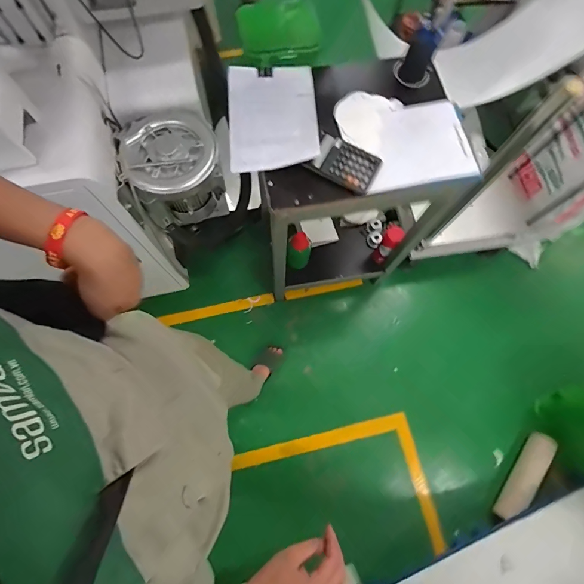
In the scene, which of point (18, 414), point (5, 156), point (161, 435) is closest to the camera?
point (18, 414)

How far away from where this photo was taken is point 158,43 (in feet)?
2.94

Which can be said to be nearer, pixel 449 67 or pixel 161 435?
pixel 161 435

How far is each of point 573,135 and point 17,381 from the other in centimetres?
153.0

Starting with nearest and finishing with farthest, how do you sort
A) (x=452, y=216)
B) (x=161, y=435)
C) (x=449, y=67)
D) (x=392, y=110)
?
1. (x=161, y=435)
2. (x=392, y=110)
3. (x=452, y=216)
4. (x=449, y=67)

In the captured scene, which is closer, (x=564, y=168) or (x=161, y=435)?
(x=161, y=435)

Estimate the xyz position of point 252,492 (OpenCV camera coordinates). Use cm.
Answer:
(-15.7, 79.2, 131.7)

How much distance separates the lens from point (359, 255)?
140.9 centimetres

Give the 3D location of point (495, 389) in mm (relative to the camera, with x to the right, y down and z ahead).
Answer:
(859, 409, 1404)

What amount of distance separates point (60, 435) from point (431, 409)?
1.47 meters

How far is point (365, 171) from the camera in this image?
0.76 metres

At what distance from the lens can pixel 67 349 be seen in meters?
0.24

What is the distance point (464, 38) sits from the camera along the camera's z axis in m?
1.53

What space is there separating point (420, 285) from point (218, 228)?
906mm

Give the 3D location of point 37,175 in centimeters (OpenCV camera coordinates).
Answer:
(-50.0, -22.9, 65.5)

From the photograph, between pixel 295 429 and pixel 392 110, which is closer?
pixel 392 110

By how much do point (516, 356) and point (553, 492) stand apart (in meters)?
0.50

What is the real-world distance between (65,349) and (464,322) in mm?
1525

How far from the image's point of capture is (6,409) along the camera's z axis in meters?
0.17

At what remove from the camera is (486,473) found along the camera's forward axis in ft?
4.25

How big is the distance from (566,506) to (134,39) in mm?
1901

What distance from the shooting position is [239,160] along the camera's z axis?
76.8cm

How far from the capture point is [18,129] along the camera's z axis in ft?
1.95
